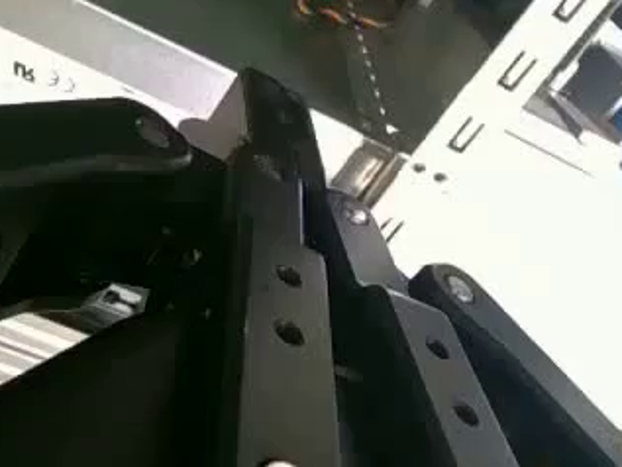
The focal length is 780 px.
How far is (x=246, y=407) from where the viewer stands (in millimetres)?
70

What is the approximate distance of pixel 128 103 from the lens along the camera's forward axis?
0.367 ft

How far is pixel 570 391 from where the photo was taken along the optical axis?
10.6 centimetres

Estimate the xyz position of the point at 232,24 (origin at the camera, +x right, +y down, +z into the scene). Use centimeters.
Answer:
(-2.5, -6.6, 24.0)

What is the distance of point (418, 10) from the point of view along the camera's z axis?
266 mm

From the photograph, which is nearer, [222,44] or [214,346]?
[214,346]

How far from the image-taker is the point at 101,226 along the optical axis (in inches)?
4.03

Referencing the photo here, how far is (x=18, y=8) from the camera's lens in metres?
0.20

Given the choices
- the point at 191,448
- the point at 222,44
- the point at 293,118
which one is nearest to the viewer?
the point at 191,448

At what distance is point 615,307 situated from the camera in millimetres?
505

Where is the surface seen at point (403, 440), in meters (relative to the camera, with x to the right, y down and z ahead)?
(0.009, 0.021, 0.084)

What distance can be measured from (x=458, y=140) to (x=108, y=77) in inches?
3.89

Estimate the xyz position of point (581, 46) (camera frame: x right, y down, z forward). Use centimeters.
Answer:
(7.1, -5.0, 20.7)

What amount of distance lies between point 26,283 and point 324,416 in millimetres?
46

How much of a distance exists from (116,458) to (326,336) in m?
0.03

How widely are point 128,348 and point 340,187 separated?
16.3 centimetres

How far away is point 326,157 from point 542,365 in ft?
0.44

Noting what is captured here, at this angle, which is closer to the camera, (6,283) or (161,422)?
(161,422)

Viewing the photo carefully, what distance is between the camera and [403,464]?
3.23 inches

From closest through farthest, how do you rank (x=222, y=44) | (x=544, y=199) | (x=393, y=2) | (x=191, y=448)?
(x=191, y=448), (x=222, y=44), (x=393, y=2), (x=544, y=199)

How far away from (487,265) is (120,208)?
39.5cm

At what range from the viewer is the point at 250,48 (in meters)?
0.23

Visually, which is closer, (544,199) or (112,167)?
(112,167)
